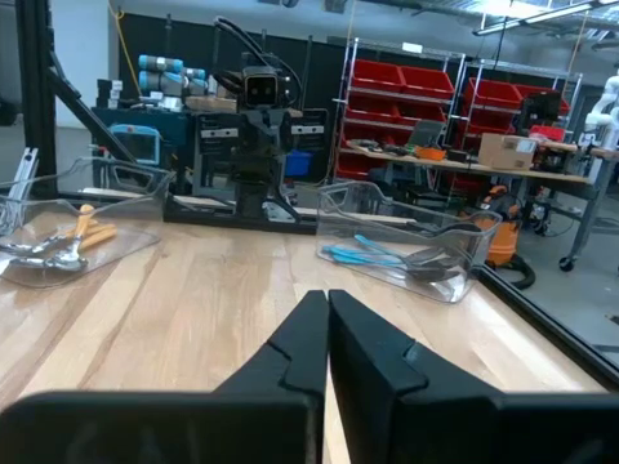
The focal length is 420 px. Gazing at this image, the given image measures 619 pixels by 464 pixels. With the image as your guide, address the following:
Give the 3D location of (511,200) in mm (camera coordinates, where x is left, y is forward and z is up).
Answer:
(-1603, 3410, 251)

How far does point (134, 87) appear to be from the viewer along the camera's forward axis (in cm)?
307.1

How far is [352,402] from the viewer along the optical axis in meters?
0.08

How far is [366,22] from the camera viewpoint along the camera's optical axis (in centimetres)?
484.1

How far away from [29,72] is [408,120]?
4.67 metres

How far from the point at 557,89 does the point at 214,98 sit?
14.562ft

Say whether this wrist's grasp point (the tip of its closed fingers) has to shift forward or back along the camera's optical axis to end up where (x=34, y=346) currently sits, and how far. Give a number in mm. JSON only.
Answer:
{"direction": "forward", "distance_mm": 250}

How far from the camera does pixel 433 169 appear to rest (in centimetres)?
362.0

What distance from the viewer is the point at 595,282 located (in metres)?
3.43

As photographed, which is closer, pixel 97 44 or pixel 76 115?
pixel 76 115

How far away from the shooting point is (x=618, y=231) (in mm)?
3736

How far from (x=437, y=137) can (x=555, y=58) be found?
220.0 cm

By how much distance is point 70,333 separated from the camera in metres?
0.39

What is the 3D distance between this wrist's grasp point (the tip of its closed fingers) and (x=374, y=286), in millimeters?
499

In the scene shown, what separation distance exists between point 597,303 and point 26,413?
3674 millimetres

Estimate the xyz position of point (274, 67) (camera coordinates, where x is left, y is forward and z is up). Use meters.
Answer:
(0.052, 0.598, 0.236)

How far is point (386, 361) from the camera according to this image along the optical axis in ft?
0.22

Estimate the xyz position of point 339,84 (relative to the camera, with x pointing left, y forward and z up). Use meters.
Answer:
(-0.341, 4.827, 1.698)

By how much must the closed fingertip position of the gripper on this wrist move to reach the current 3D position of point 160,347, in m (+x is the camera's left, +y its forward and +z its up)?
(0.146, 0.279, -0.091)

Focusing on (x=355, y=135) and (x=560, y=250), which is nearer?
(x=560, y=250)

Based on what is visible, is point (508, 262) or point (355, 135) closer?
point (508, 262)

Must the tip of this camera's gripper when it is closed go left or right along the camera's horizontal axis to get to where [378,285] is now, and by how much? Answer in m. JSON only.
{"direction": "right", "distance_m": 0.094}

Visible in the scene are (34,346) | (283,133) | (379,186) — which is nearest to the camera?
(34,346)

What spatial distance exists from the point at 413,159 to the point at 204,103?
1599 mm

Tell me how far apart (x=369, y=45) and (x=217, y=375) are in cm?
497.9

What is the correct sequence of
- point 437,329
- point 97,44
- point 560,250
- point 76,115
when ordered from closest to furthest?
point 437,329, point 76,115, point 97,44, point 560,250

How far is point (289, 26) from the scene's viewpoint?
4728 millimetres
